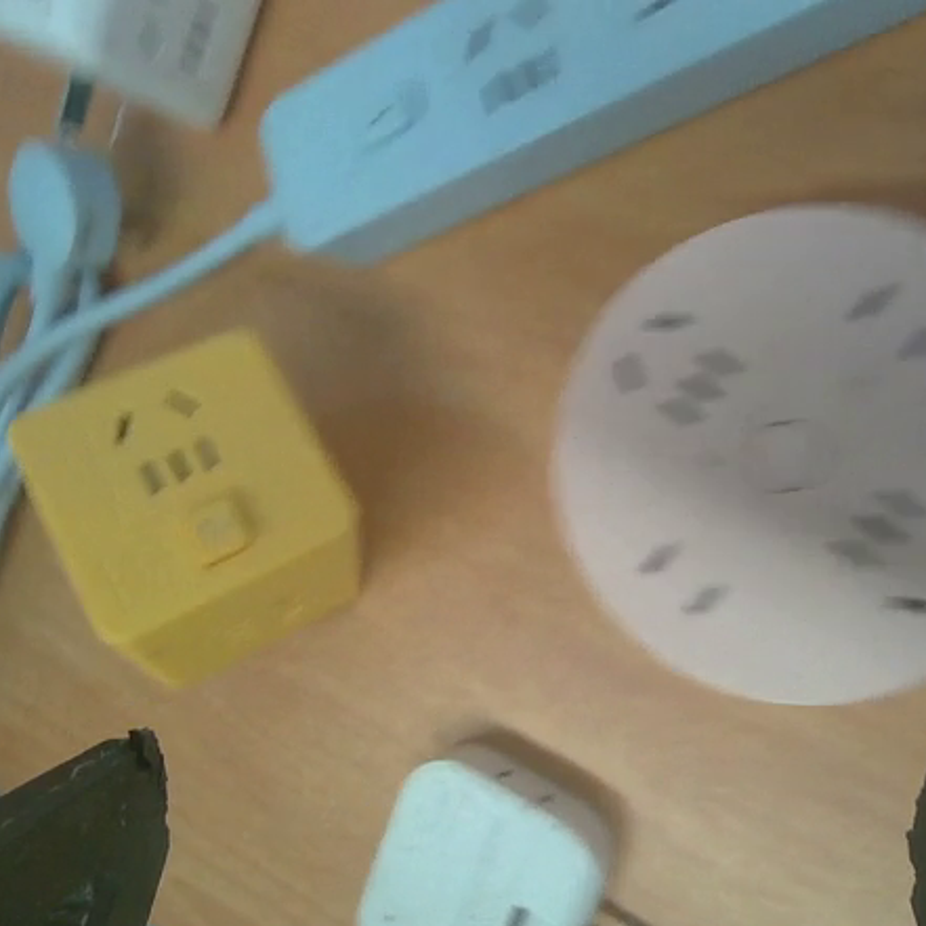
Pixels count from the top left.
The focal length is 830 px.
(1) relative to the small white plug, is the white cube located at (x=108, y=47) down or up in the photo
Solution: up
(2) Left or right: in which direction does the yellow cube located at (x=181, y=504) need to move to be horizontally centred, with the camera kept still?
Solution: right
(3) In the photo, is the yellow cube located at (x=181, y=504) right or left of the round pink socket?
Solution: left
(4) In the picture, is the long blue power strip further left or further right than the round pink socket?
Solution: left
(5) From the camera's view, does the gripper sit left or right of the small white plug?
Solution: right
